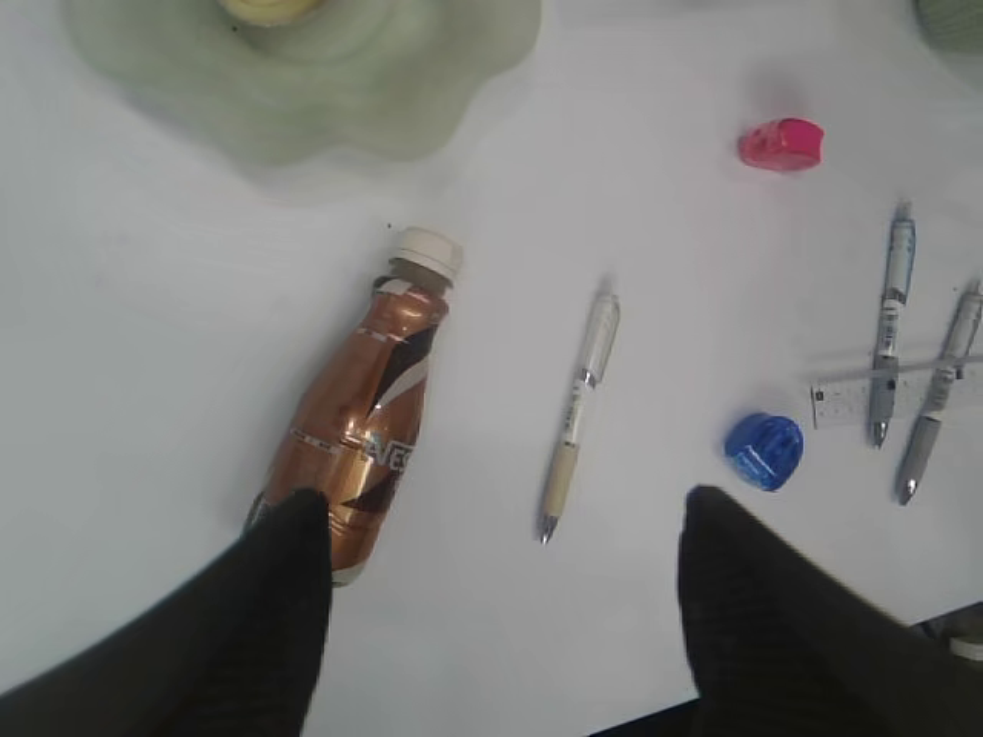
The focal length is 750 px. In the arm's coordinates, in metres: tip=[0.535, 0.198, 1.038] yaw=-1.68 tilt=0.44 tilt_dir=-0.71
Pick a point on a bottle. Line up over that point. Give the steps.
Bottle: at (360, 424)
Going straight down, the gripper lands at: (370, 412)
Offset right in the picture ≈ -0.004 m
Offset up in the picture ≈ -0.006 m
Picture right, in the arm's axes = (cos(yaw), sin(yaw)) = (cos(-1.68), sin(-1.68)) = (-0.109, -0.994)
Picture up, in the arm's axes = (-sin(yaw), cos(yaw)) = (0.994, -0.109)
Move = offset right · picture right + offset up · picture up = -0.004 · (-0.109, -0.994) + (-0.006) · (0.994, -0.109) = (-0.006, 0.005) m
New position = tip + move = (0.535, 0.198) + (-0.006, 0.005) = (0.529, 0.203) m
Length of the move = √((-0.006)² + 0.005²) = 0.008 m
Lined up already (within 0.02 m)? 0.008 < 0.02, so yes
